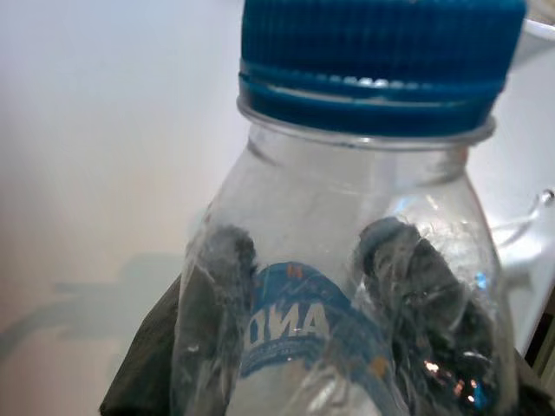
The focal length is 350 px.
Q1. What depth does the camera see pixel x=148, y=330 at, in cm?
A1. 6.7 centimetres.

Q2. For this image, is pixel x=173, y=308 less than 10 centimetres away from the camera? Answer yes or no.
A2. Yes.

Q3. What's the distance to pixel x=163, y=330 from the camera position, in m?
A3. 0.067 metres.

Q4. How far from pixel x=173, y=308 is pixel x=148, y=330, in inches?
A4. 0.3 inches.

